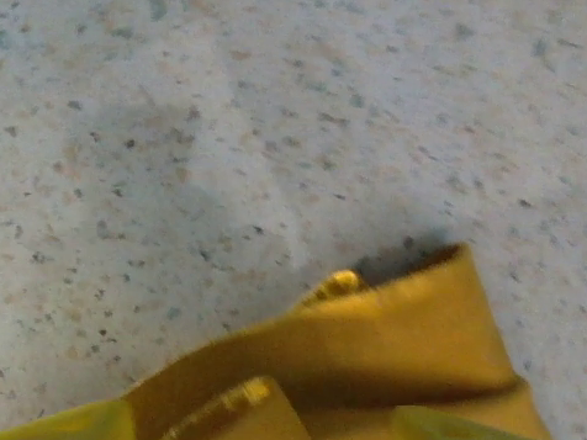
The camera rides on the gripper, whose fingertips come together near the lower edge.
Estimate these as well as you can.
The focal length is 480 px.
Input: left or right to line up w/ the t-shirt at [353, 342]? Use a full sentence.
Output: To reach the t-shirt at [353, 342], the hand has to go right.
